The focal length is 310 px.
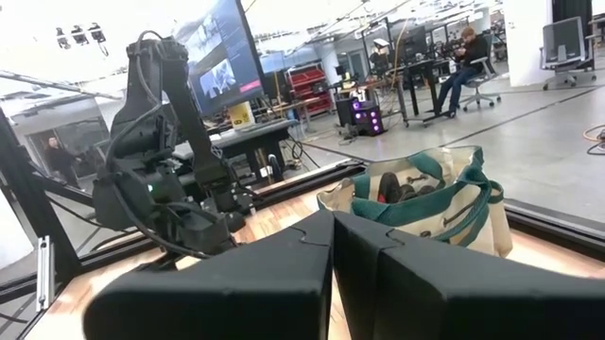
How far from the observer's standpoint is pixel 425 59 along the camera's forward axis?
15.123 feet

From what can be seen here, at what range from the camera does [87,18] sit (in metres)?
3.955

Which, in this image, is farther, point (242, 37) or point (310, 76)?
point (310, 76)

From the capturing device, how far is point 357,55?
206.79 inches

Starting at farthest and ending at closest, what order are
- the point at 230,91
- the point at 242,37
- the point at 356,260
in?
the point at 230,91, the point at 242,37, the point at 356,260

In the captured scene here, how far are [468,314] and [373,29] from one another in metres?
5.830

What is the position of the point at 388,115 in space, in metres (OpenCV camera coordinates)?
(1.498, -0.965, 5.360)

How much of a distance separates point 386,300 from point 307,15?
572.3cm

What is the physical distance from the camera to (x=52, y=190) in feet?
2.053

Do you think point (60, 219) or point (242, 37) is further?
point (242, 37)

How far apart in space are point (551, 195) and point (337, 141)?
11.261 feet

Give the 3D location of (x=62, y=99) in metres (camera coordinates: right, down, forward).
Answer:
(-3.174, -0.938, 3.997)

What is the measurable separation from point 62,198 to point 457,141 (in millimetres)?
3745

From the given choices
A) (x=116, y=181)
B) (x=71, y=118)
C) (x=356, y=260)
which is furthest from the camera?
(x=71, y=118)

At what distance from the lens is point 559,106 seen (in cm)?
380.2

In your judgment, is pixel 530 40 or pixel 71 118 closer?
pixel 71 118

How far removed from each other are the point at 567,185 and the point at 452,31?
382.5 cm

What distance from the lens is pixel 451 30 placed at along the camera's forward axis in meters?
4.999

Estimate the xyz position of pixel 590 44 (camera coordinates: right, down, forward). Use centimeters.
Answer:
(415.2, -182.3, 440.6)

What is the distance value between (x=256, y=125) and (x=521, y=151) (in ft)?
8.805

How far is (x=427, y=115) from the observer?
4902 mm

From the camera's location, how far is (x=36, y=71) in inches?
151.80

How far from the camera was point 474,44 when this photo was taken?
4.600 metres
